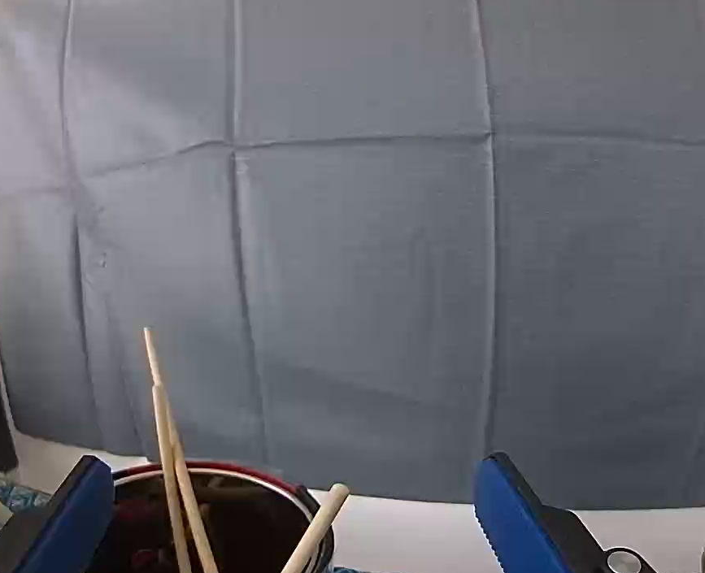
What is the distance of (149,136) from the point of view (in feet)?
1.377

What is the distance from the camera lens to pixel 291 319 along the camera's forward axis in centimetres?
41.3

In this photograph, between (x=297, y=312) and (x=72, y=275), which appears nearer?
(x=297, y=312)

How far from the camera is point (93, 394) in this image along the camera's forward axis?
19.15 inches

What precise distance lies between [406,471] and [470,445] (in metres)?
0.061

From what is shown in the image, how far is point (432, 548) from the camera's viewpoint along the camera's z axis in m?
0.411

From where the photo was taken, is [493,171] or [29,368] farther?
[29,368]

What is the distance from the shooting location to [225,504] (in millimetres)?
185

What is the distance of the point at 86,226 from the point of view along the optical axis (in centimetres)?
45.3

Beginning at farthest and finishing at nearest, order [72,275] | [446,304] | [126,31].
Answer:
[72,275] > [126,31] > [446,304]

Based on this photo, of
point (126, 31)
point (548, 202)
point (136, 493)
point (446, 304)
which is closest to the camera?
point (136, 493)

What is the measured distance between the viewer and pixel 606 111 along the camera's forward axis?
0.329 m

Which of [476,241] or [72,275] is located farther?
[72,275]

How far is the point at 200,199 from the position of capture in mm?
415

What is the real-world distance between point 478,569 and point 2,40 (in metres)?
0.794

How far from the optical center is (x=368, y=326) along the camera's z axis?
1.304 ft

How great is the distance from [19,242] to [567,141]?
56.6 cm

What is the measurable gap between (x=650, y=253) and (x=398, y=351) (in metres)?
0.218

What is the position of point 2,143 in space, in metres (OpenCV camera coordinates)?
(-0.405, -0.181, 0.469)

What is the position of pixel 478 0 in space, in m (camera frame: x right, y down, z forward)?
(0.105, -0.224, 0.338)

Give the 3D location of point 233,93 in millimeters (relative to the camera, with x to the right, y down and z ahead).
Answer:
(-96, -165, 395)

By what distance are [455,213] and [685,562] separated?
1.320 ft

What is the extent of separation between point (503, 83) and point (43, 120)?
459 millimetres
